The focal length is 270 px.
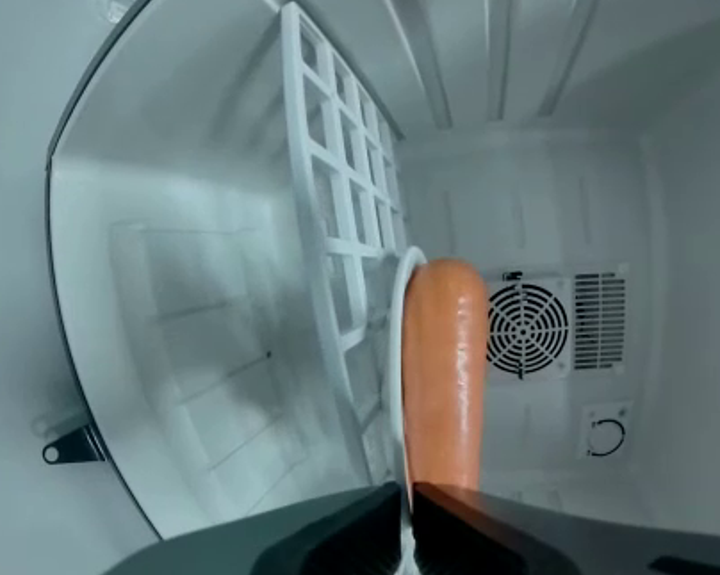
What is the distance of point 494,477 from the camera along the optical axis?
22.4 centimetres

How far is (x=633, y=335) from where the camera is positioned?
0.574ft

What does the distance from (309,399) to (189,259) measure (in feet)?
0.632

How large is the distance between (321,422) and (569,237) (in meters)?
0.331

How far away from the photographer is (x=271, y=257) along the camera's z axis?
305mm

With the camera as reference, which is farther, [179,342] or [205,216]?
[205,216]

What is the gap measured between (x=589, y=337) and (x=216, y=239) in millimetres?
363

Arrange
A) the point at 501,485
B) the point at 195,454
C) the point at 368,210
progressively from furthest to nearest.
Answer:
the point at 501,485
the point at 195,454
the point at 368,210

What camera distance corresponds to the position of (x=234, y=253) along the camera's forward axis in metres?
0.265

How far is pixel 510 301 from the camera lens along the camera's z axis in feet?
0.735

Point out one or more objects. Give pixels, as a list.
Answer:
- food [446, 376]

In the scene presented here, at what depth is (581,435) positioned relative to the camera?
193 millimetres

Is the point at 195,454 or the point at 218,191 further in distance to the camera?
the point at 218,191

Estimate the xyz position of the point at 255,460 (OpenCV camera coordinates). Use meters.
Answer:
(-0.106, 0.158, 0.218)

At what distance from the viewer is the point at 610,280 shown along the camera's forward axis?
0.612 feet

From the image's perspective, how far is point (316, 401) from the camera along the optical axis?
0.977 feet

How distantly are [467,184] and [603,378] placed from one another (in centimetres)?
23.2

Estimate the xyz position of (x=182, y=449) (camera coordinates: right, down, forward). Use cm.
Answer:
(-14.2, 11.5, 16.8)
